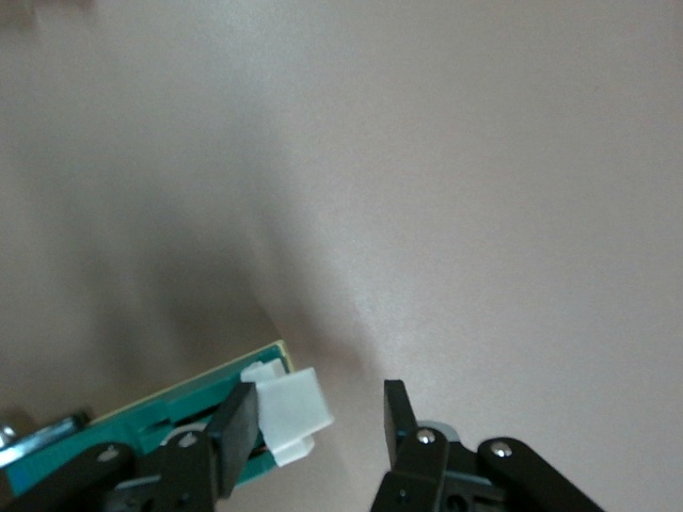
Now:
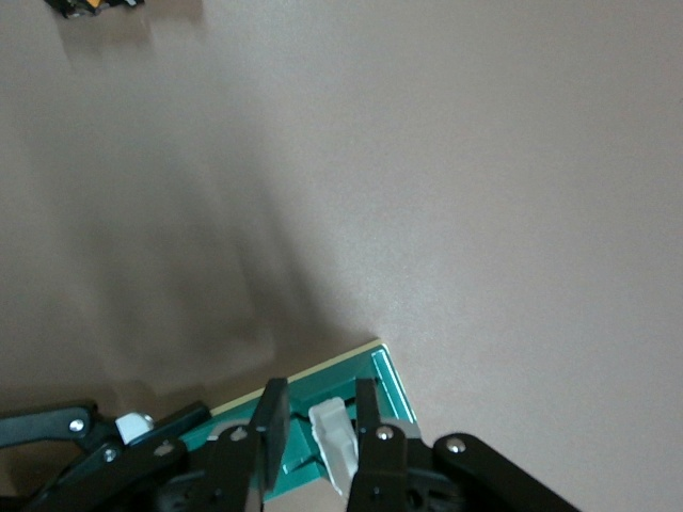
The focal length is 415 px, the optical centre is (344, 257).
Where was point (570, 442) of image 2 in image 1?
hidden
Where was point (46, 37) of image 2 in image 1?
out of view
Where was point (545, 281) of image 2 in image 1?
[464, 269]
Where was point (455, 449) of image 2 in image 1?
on the gripper
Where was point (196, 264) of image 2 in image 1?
[86, 259]
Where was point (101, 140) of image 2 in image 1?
out of view
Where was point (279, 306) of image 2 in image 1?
[175, 303]
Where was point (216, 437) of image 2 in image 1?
on the gripper
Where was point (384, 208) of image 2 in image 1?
[288, 197]
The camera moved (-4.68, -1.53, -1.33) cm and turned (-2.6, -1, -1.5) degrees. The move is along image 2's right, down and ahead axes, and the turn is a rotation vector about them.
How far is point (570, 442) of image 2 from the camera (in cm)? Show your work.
In image 1: hidden, so can't triangulate
Estimated depth ~ 23.5 cm
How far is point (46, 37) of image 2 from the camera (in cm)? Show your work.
In image 1: out of view, so can't triangulate
Estimated depth ~ 21.7 cm
